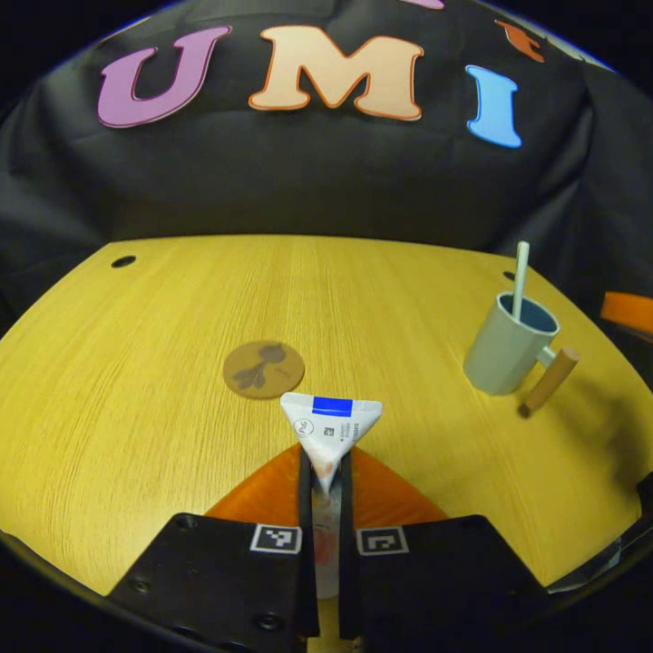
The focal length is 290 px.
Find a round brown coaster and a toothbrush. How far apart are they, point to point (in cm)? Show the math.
Round brown coaster: at (263, 368), depth: about 28.4 cm
Toothbrush: at (520, 279), depth: about 25.0 cm
Offset in the image plane: about 28.3 cm
Depth offset = 28.4 - 25.0 = 3.4 cm
Straight-line distance = sqrt(offset in the image plane^2 + depth offset^2) = sqrt(28.3^2 + 3.4^2) = 28.5 cm
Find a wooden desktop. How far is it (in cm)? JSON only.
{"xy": [113, 381], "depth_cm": 24.3}
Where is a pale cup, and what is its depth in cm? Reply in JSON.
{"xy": [508, 345], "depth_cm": 23.9}
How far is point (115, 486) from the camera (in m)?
0.16
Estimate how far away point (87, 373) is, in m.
0.24
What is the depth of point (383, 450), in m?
0.22
